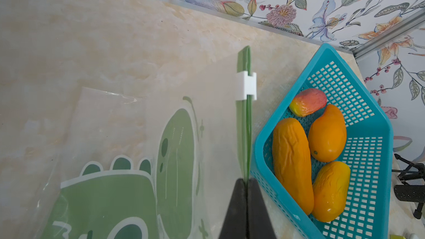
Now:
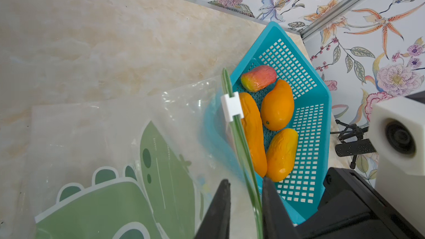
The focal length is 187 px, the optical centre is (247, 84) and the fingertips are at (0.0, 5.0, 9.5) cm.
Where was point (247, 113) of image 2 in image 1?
[295, 141]
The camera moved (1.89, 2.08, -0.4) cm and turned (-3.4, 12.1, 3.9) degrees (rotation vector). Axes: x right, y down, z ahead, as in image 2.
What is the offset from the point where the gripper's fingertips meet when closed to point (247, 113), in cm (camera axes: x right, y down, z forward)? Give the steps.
Same point in image 1: (295, 141)
Lens distortion: small, but non-square pixels can throw off triangulation
Depth: about 34.7 cm
Right of the camera: about 0.1 cm
Down from the camera: about 5.0 cm
Offset = (right, down, depth) - fingertips = (0.1, 5.0, 34.7) - (0.0, 5.0, 9.5) = (0.1, 0.0, 25.2) cm
Between the fingers? no
